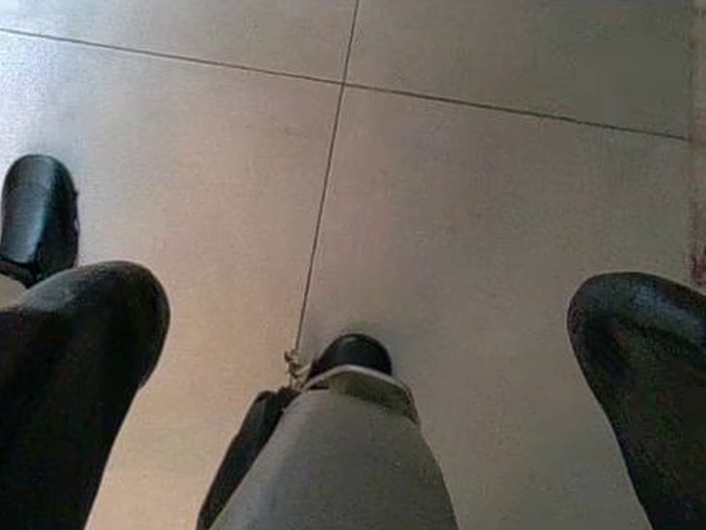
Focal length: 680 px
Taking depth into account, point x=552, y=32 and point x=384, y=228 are 233 millimetres apart.
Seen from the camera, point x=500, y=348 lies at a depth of 618 millimetres.
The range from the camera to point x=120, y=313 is 89 millimetres.
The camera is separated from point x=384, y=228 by 613 millimetres.
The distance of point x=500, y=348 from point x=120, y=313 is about 557 millimetres.
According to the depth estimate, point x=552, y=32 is 603 millimetres from the camera.
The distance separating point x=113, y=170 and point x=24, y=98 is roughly 112 millimetres.
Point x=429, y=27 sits 602 millimetres from the camera.
